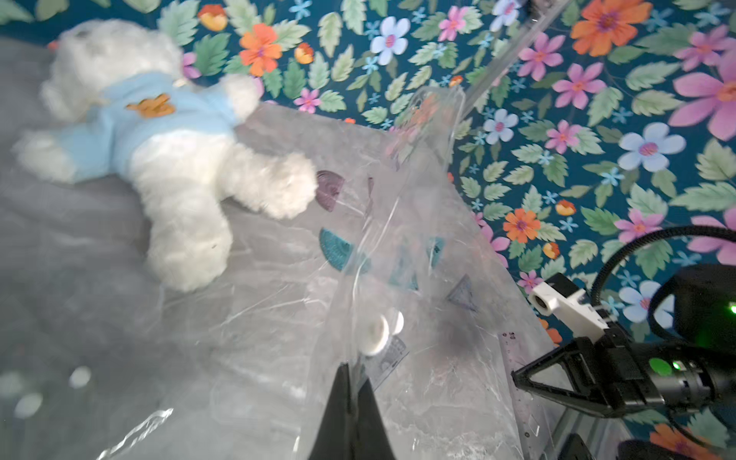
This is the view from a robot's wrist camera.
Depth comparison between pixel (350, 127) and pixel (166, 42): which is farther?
Farther: pixel (350, 127)
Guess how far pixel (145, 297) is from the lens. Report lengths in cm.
Its depth is about 25.1 cm.
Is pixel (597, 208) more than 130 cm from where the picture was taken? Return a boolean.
False
